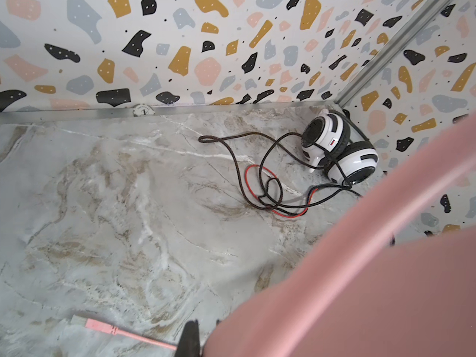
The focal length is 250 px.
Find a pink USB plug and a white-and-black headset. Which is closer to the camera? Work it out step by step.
Pink USB plug: pixel (100, 326), depth ≈ 28.4 cm
White-and-black headset: pixel (328, 132), depth ≈ 49.2 cm
Compare the depths: 28.4 < 49.2
Answer: pink USB plug
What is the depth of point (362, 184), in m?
0.604
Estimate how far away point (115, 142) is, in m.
0.398
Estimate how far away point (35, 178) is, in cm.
32.9
